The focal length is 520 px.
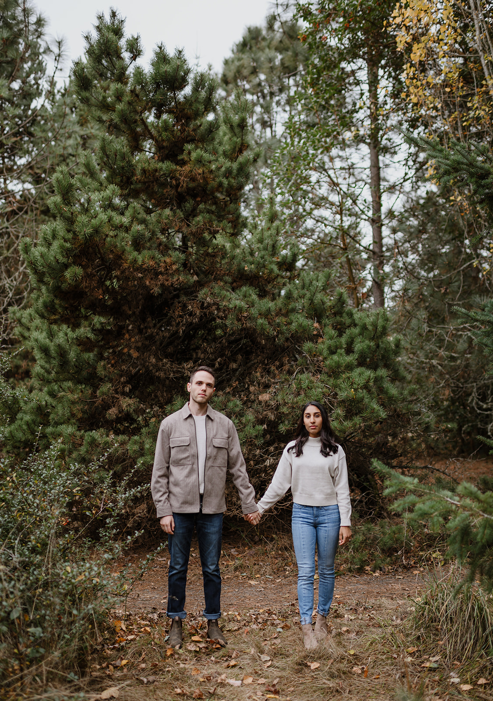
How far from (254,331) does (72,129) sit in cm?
681

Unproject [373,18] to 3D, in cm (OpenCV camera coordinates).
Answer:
(219, -572, 902)

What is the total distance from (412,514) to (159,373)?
4.43 m

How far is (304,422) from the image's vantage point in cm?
389

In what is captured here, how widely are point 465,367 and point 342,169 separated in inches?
178

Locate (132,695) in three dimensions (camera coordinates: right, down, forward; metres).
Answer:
(-0.63, 1.91, 2.90)

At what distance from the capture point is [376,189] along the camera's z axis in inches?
382

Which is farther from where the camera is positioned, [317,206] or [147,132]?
[317,206]

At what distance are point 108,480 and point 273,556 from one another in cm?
310

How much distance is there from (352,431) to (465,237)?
5.48 m

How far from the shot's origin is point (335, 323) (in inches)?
263

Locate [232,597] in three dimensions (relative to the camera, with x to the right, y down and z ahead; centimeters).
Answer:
(-14, 245, 519)

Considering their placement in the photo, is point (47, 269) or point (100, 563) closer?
point (100, 563)

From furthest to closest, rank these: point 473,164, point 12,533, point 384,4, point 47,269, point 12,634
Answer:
point 384,4, point 47,269, point 473,164, point 12,533, point 12,634

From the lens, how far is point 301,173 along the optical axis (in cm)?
945

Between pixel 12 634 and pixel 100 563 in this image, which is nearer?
pixel 12 634

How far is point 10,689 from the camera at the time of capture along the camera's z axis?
244 cm

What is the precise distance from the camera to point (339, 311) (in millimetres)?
6773

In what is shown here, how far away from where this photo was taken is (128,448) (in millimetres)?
5898

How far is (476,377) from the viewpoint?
9.98 metres

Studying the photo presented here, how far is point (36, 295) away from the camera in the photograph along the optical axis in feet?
20.0

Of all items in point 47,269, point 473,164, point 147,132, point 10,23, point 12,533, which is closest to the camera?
point 12,533

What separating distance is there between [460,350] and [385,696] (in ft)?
25.4
